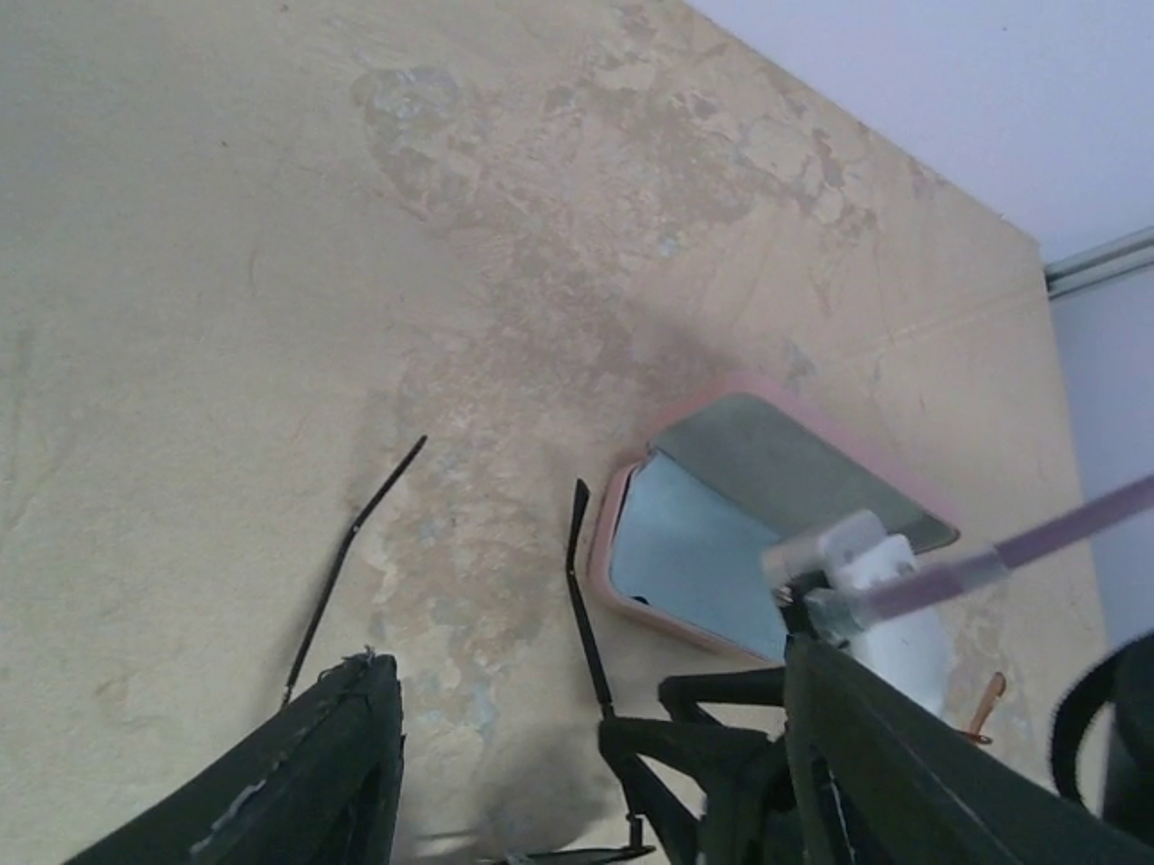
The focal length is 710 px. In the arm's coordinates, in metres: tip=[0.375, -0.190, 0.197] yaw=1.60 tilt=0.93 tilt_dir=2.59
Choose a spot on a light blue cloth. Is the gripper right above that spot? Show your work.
Light blue cloth: pixel (687, 548)
Where the gripper would land: (276, 663)
Offset right in the image ≈ 0.183 m
Offset up in the image ≈ 0.050 m
Image right, in the arm's axes = (cos(yaw), sin(yaw)) = (cos(1.60), sin(1.60)) = (-0.029, 1.000)
Image up, in the arm's axes = (-sin(yaw), cos(yaw)) = (-1.000, -0.029)
Move = offset right * image right + offset up * image up = 0.183 * (-0.029, 1.000) + 0.050 * (-1.000, -0.029) = (-0.055, 0.182) m
New position = tip + move = (0.375, -0.190) + (-0.055, 0.182) = (0.320, -0.008) m
Length of the move = sqrt((-0.055)^2 + 0.182^2) = 0.190 m
Lined up (within 0.02 m)? 0.190 >= 0.02, so no
